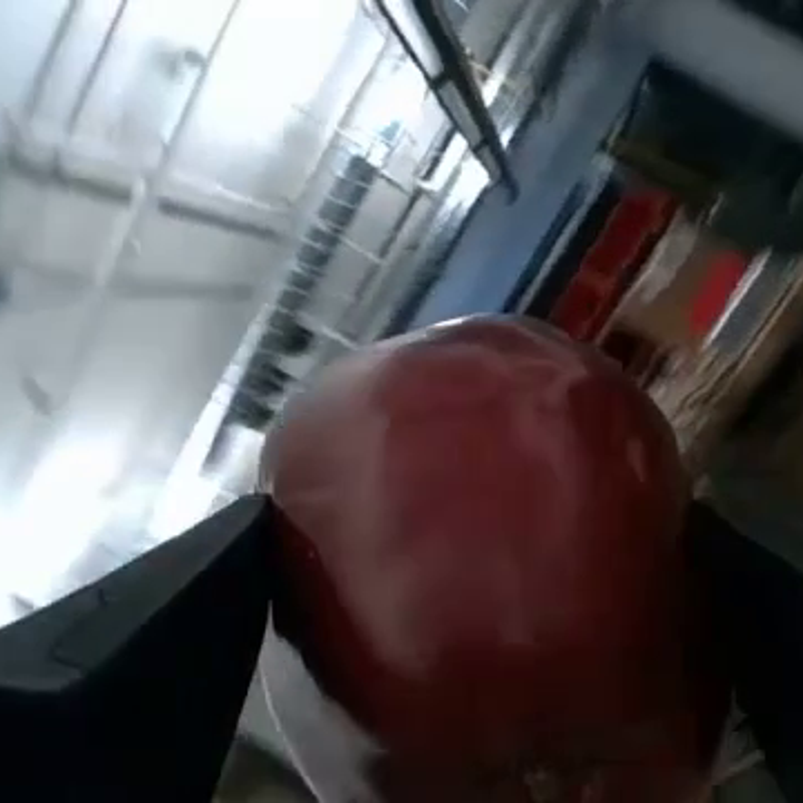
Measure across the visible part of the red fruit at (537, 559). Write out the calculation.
True span ≈ 5.2 cm
Opposite edges: (285, 563), (684, 558)
Span in pixels = sqrt((684 - 285)^2 + (563 - 558)^2) = 399 px
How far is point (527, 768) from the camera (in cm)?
8.7
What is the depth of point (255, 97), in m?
2.816
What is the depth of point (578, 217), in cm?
437.1
